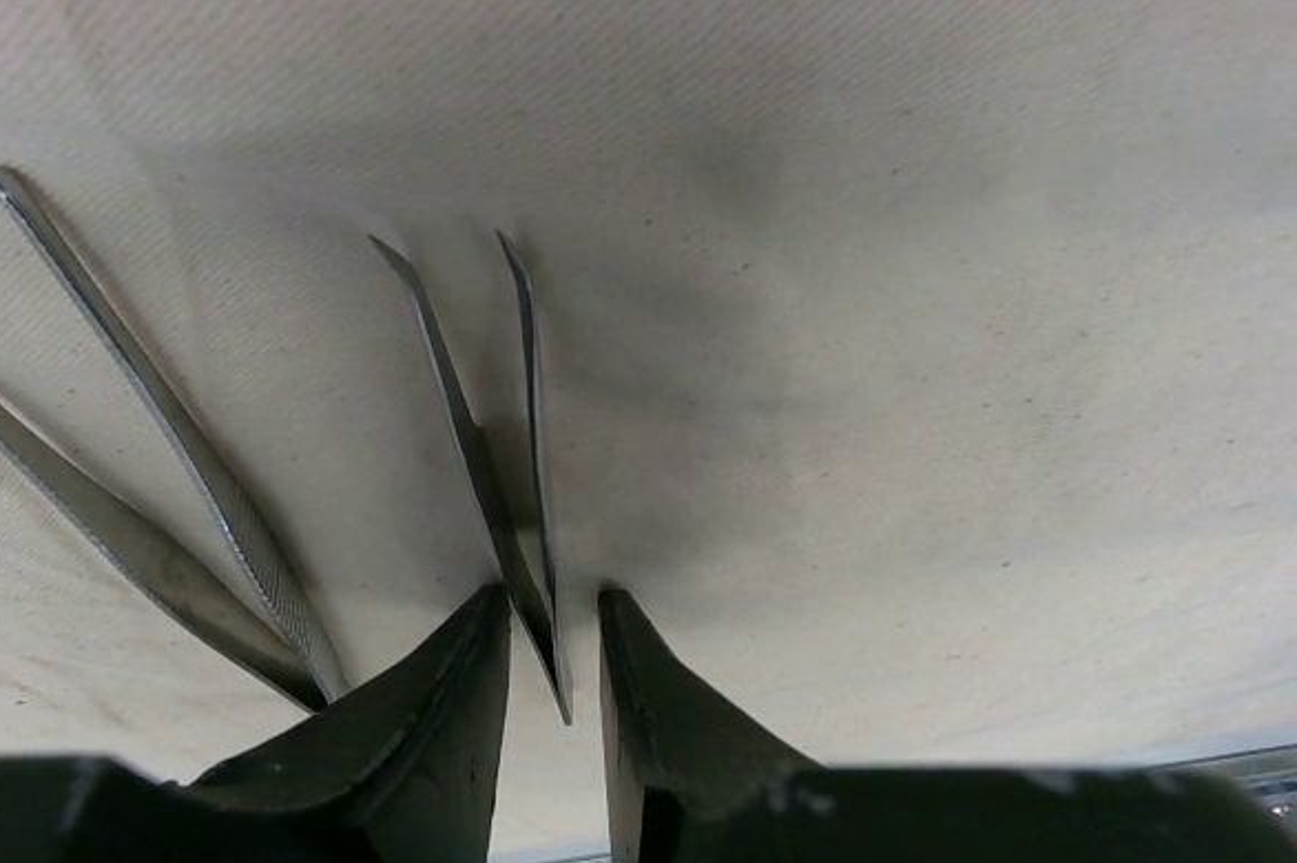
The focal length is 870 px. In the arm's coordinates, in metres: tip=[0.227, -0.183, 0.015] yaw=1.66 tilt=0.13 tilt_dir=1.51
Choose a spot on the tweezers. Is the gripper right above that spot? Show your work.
Tweezers: pixel (536, 605)
Where the gripper would land: (555, 603)
Offset right in the image ≈ -0.004 m
Offset up in the image ≈ 0.005 m
Image right, in the arm's axes = (cos(yaw), sin(yaw)) = (cos(1.66), sin(1.66)) = (-0.089, 0.996)
Image up, in the arm's axes = (-sin(yaw), cos(yaw)) = (-0.996, -0.089)
Move = offset right * image right + offset up * image up = -0.004 * (-0.089, 0.996) + 0.005 * (-0.996, -0.089) = (-0.005, -0.004) m
Goal = tip + move = (0.227, -0.183) + (-0.005, -0.004) = (0.222, -0.187) m
Distance to move = sqrt((-0.005)^2 + (-0.004)^2) = 0.006 m
Lined up (within 0.02 m)? 0.006 < 0.02, so yes
